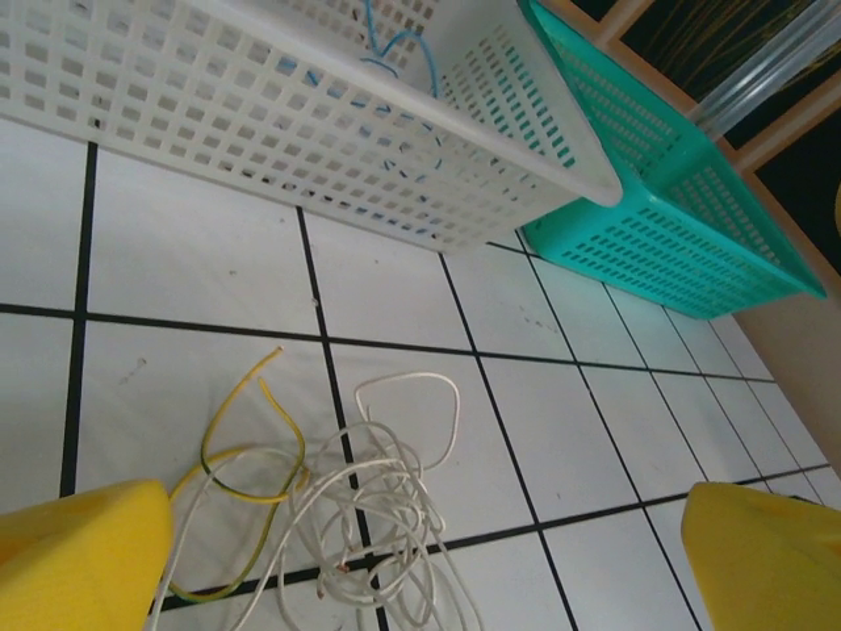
which direction does the teal basket at x=687, y=242 need to be dragged to reach the white basket at x=250, y=95, right or left?
a: right
b: left
b
The teal basket at x=687, y=242 is fixed. To meet it, should the white basket at x=250, y=95 go farther from the camera or closer to the camera? Select one of those two.
a: closer
b: farther
b
To reach the teal basket at x=687, y=242, which vertical direction in the picture must the white basket at x=250, y=95 travel?
a: down
b: up
a
